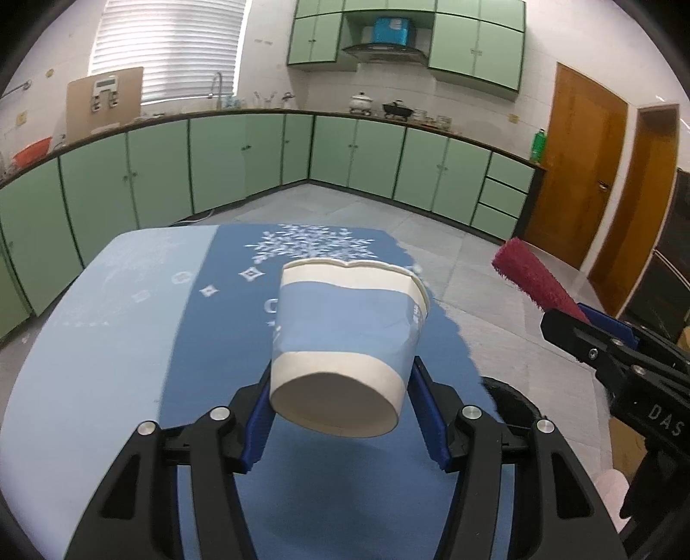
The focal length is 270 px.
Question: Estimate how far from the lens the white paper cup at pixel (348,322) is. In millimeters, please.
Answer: about 101 millimeters

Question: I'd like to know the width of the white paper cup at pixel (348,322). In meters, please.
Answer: about 0.055 meters

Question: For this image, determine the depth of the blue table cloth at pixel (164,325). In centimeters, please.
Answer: about 25.0 centimeters

